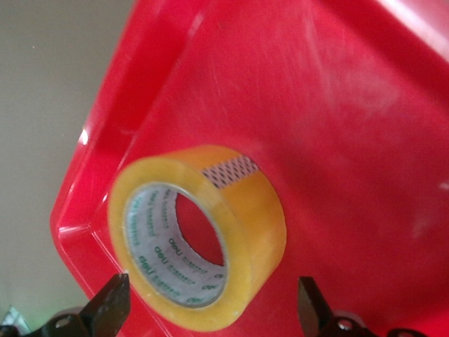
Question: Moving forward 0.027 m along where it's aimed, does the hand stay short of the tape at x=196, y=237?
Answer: yes

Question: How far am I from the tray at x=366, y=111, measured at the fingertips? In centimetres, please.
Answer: 12.2 cm

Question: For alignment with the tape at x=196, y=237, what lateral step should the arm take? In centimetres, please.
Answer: left by 1.9 cm

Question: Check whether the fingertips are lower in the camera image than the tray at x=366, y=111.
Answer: yes

